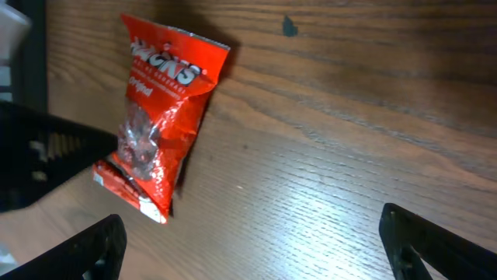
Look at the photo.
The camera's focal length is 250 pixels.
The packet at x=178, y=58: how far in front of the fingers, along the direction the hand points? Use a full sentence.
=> Depth-wise, along the approach, the packet at x=178, y=58 lies in front of the fingers by 13.9 cm.
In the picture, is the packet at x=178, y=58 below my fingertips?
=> No.
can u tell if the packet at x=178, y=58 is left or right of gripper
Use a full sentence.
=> To bring the tool in line with the packet at x=178, y=58, nudge it left.
